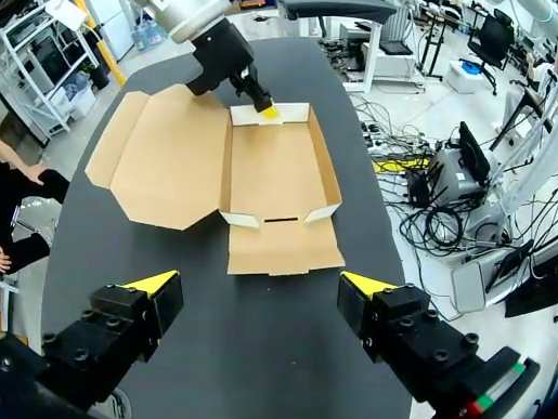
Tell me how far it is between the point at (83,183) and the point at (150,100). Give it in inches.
12.3
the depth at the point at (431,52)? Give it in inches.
71.7
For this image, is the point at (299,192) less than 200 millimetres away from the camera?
No.
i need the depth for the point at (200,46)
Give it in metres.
0.233
